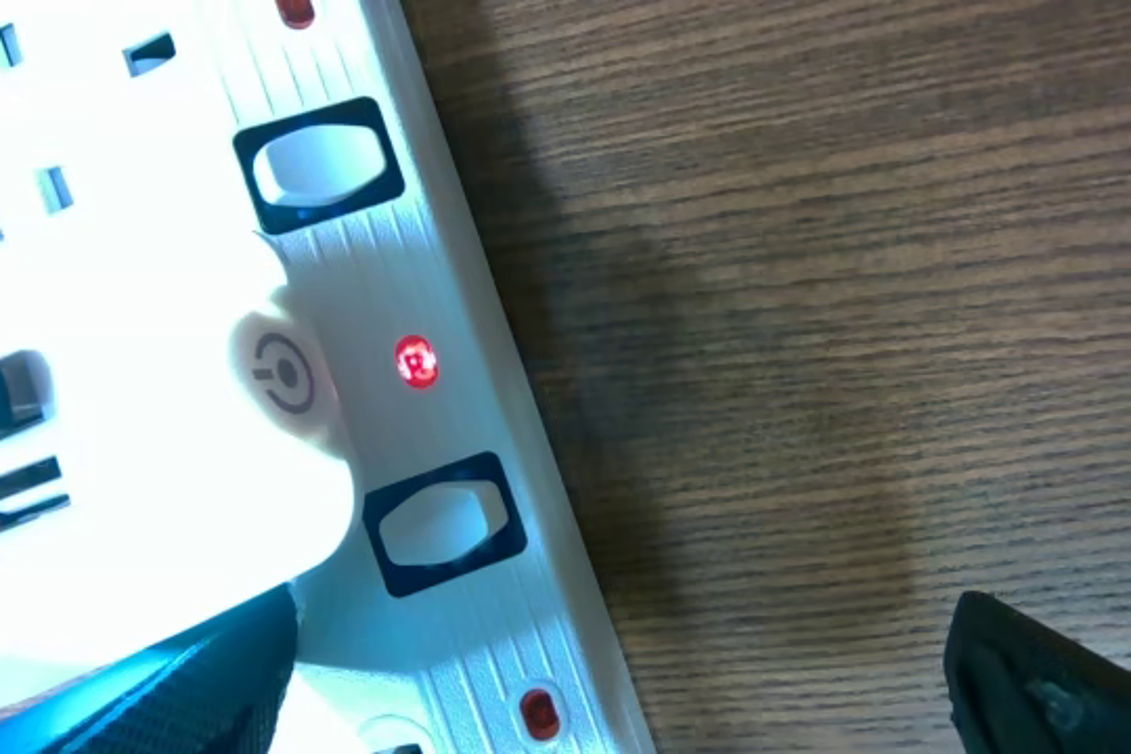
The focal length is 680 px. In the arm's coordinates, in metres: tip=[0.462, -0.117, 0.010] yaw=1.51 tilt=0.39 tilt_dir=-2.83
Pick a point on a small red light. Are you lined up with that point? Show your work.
Small red light: at (537, 702)
Where the gripper would land: (638, 574)
Gap right in the image ~ -0.012 m
Gap up in the image ~ -0.013 m
Image right, in the arm's axes = (cos(yaw), sin(yaw)) = (cos(1.51), sin(1.51)) = (0.061, 0.998)
Image up, in the arm's axes = (-sin(yaw), cos(yaw)) = (-0.998, 0.061)
Move = gap right * image right + gap up * image up = -0.012 * (0.061, 0.998) + (-0.013) * (-0.998, 0.061) = (0.012, -0.013) m
New position = tip + move = (0.462, -0.117) + (0.012, -0.013) = (0.474, -0.130) m
Distance to move = sqrt(0.012**2 + (-0.013)**2) = 0.018 m
Lined up (within 0.02 m)? 0.018 < 0.02, so yes
